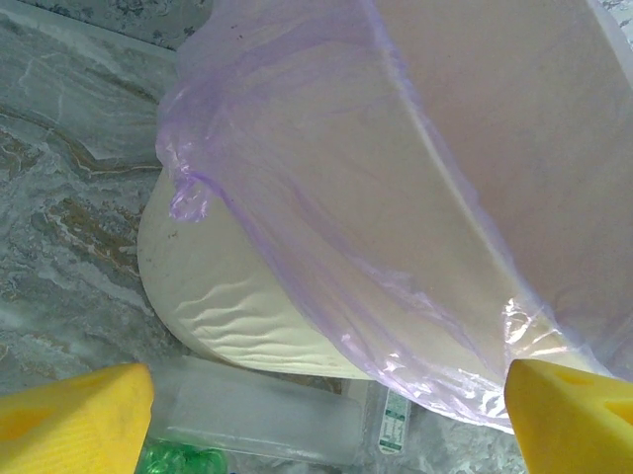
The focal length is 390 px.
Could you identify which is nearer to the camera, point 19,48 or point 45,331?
point 45,331

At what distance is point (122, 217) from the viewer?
0.328 metres

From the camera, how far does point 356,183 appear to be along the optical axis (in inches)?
3.42

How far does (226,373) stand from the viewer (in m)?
0.306

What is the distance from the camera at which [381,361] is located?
0.370 ft

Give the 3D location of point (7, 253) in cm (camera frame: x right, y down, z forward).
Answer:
(-22.5, 1.1, 27.5)

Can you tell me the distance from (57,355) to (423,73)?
1.114 feet

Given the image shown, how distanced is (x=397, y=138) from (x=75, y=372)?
301 millimetres

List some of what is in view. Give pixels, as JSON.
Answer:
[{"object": "clear bottle", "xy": [257, 410]}]

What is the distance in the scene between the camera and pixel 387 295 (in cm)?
9.8

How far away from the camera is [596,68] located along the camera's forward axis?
0.249 m

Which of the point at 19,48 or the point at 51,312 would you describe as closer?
the point at 51,312

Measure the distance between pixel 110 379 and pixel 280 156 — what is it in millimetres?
62

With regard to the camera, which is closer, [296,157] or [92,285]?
[296,157]

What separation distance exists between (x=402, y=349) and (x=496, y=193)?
0.238 metres

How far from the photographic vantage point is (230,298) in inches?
7.97

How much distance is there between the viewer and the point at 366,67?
0.266ft

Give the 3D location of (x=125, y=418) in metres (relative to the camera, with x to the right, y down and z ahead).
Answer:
(-0.042, 0.039, 0.082)
